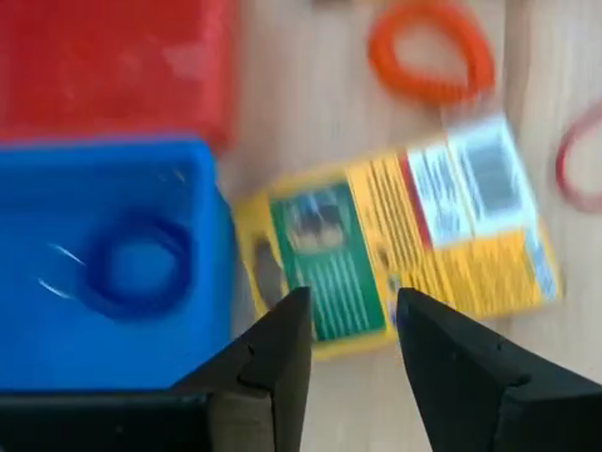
**Could the gripper sweep through the whole left half of the photo and hit the yellow packet at column 417, row 219?**
no

**If only the left half of the picture were kept, would the part of the blue plastic tray at column 15, row 202 be cropped out?**
no

